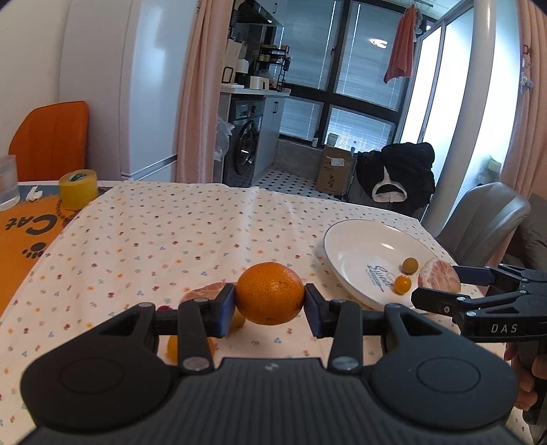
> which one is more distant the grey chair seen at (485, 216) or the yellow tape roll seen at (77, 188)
grey chair
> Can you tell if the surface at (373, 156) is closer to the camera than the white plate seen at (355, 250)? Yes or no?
No.
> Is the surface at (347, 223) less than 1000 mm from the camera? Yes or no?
Yes.
